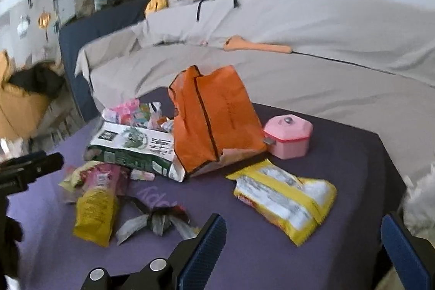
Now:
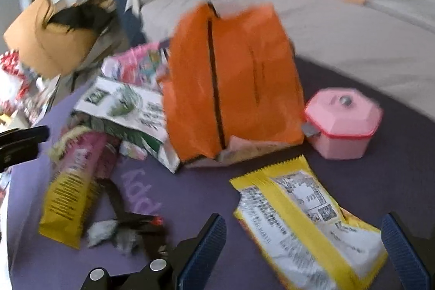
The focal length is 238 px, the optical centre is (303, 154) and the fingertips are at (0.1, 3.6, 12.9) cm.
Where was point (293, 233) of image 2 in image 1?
[273, 190]
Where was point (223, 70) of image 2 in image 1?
[209, 109]
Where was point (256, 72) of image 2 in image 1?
[229, 110]
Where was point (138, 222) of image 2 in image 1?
[167, 209]
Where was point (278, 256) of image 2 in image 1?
[268, 203]
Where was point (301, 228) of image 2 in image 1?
[278, 187]
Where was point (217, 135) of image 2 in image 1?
[212, 149]
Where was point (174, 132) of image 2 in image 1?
[183, 151]
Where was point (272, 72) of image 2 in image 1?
[239, 109]
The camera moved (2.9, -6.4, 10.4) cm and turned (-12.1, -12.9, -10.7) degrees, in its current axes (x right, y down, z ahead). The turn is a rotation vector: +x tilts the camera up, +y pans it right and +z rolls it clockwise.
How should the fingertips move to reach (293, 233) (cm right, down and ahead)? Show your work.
Match in image 1: (273, 190)
Lens distortion: small
Without the rotation = (273, 190) rotated by (12.1, 12.9, 10.7) degrees = (325, 138)
Parallax in y = 138 − 233 = -95 px
Pixels from centre = 138 − 154 = -16 px
Depth = (focal length × move down − pixels from centre × move ahead) ÷ parallax = (238 × (-6.4) − (-16) × 10.4) ÷ (-95) = (-1523.2 − (-166.4)) ÷ (-95) = -1356.8 ÷ (-95) = 14.3 cm
Right of the camera ≈ -0.7 cm
Down from the camera ≈ 4.9 cm
From the fingertips = (right, down, depth) − fingertips = (-0.7, 4.9, 14.3) − (0.1, 3.6, 12.9) = (-0.8, 1.3, 1.4) cm
If I closed now, would that point be between the fingertips? maybe
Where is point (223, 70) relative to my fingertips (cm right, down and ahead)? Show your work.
Match in image 1: (209, 109)
Lens distortion: noticeable, but triangulation still works here
Without the rotation = (209, 109) rotated by (12.1, 12.9, 10.7) degrees = (277, 46)
Parallax in x = 277 − 223 = 54 px
Pixels from centre = 277 − 303 = -26 px
Depth = (focal length × move right − pixels from centre × move ahead) ÷ parallax = (238 × 2.9 − (-26) × 10.4) ÷ 54 = (690.2 − (-270.4)) ÷ 54 = 960.6 ÷ 54 = 17.8 cm
Right of the camera ≈ -6.6 cm
Down from the camera ≈ -6.9 cm
From the fingertips = (right, down, depth) − fingertips = (-6.6, -6.9, 17.8) − (0.1, 3.6, 12.9) = (-6.7, -10.5, 4.9) cm
If I closed now, would that point be between the fingertips? no
